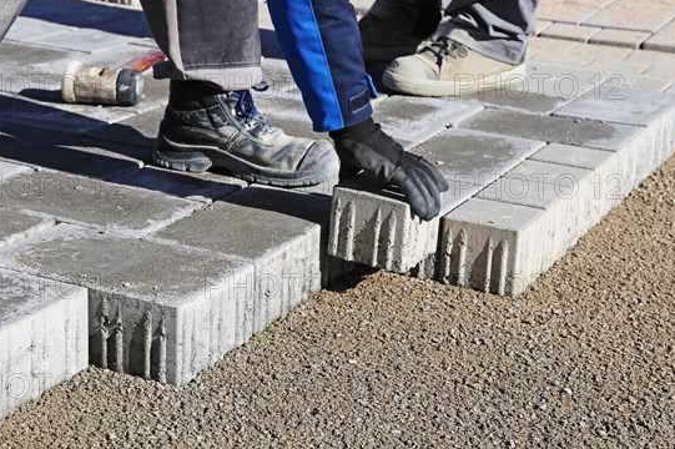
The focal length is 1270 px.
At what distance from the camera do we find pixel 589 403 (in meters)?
2.89

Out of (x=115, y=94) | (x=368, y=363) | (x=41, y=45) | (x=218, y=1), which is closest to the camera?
(x=368, y=363)

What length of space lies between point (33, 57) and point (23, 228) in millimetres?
1945

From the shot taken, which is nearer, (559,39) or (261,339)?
(261,339)

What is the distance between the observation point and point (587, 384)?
117 inches

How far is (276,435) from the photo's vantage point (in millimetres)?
2688

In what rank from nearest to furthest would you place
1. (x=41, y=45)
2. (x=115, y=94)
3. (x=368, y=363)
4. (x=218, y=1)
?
1. (x=368, y=363)
2. (x=218, y=1)
3. (x=115, y=94)
4. (x=41, y=45)

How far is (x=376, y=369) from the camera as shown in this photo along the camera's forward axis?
3.01 meters

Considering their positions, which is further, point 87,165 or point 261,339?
point 87,165

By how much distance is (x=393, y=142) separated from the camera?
3.28 meters

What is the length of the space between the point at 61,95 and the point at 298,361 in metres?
1.81

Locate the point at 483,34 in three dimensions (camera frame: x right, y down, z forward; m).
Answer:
(0.57, -0.74, 4.92)

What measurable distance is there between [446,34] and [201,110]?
59.8 inches

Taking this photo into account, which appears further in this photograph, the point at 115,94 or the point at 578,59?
the point at 578,59

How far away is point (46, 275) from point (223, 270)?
41 centimetres

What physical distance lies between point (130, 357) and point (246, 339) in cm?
34

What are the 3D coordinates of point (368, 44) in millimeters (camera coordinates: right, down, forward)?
(125, -720, 5066)

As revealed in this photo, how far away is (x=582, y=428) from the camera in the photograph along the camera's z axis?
2.78 metres

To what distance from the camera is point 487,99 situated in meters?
4.67

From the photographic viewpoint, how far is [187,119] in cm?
373

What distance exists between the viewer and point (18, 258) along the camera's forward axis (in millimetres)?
3033

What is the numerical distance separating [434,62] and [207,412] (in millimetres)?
2320

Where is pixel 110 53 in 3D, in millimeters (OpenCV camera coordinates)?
(-919, -694, 5119)
